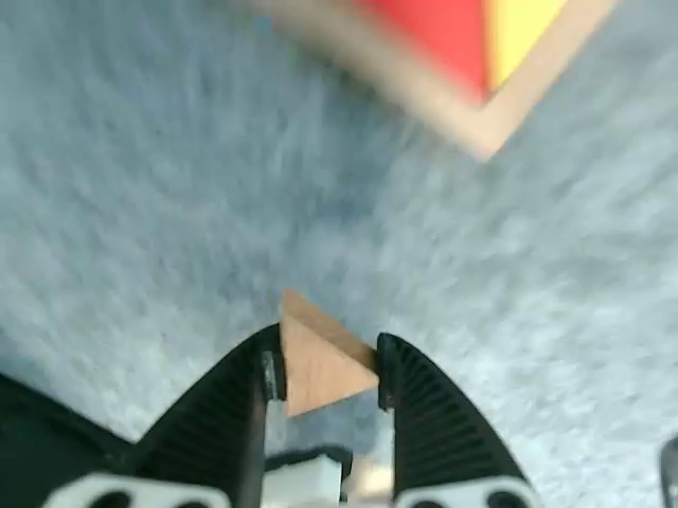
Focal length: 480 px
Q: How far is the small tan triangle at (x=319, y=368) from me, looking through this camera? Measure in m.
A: 0.115 metres.
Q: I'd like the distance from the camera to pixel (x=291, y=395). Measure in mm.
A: 116 millimetres.
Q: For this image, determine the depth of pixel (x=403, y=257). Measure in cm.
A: 14.8 centimetres.
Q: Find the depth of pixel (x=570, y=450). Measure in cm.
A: 18.3 centimetres.
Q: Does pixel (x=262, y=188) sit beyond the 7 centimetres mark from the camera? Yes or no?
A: Yes.
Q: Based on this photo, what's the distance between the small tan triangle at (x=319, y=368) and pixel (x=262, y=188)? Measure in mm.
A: 55 millimetres.
